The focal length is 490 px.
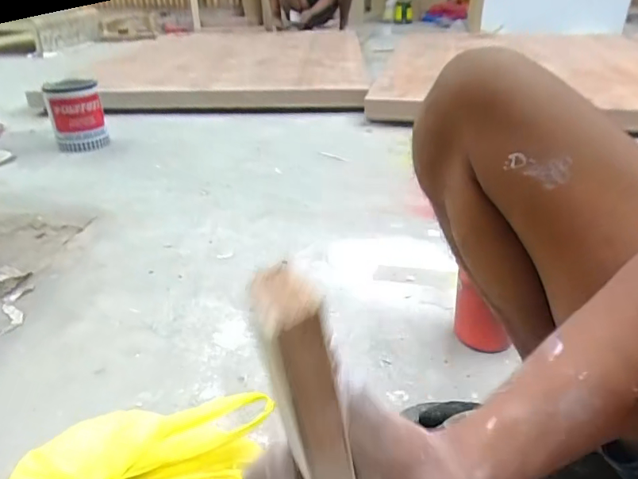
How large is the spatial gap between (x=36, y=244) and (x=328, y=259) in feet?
2.089

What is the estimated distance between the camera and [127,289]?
0.906 metres

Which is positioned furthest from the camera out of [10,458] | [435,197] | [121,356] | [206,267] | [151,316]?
[206,267]

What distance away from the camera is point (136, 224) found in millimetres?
1144

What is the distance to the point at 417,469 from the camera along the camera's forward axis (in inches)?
8.04

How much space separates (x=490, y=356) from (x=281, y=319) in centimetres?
66.7

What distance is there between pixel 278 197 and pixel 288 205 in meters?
0.040

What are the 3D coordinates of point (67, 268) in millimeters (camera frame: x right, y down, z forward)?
(-505, 58, 977)

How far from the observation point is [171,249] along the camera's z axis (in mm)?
1029

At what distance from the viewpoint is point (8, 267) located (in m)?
0.984

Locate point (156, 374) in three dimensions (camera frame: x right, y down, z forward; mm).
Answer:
(-239, 200, 720)

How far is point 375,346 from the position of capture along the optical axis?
0.759 m

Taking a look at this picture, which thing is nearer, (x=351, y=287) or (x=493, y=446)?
(x=493, y=446)

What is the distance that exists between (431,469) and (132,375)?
0.611 m

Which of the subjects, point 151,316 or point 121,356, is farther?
point 151,316

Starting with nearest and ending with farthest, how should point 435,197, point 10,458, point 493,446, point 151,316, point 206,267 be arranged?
point 493,446
point 435,197
point 10,458
point 151,316
point 206,267

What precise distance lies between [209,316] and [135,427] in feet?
1.063

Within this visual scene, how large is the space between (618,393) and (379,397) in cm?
42.7

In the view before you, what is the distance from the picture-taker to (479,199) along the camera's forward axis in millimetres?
416

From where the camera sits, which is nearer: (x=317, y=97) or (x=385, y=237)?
(x=385, y=237)

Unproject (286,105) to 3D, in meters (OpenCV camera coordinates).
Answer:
(-0.136, -0.557, 2.019)

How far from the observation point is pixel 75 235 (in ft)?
3.615

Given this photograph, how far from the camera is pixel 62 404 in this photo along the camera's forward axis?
669 mm
